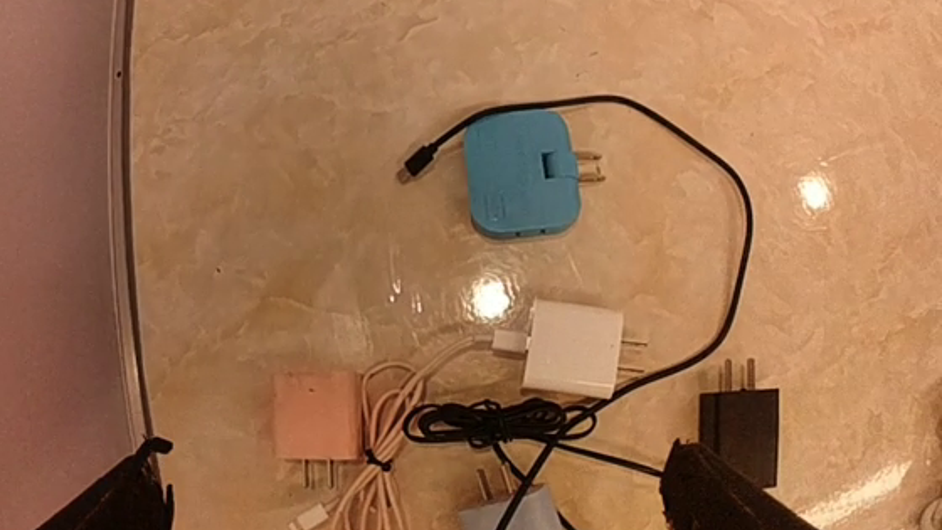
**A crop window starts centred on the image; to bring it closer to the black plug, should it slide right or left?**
right

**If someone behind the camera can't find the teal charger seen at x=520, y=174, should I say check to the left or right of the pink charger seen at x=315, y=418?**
right

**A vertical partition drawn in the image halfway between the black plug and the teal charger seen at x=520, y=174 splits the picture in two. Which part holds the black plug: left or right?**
right

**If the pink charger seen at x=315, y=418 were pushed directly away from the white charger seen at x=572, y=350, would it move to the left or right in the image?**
left

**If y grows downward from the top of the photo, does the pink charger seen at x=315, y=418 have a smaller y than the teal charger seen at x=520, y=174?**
no

